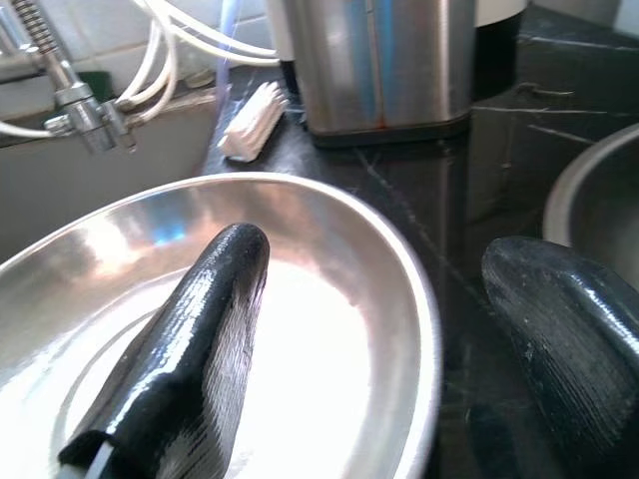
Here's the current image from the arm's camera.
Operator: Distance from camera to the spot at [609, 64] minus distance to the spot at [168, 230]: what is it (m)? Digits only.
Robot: 0.099
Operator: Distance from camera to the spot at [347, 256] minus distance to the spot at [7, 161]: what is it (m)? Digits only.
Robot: -0.287
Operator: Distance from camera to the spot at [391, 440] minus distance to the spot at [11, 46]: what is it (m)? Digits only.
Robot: -0.296
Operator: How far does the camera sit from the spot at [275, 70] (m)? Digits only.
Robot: 0.403
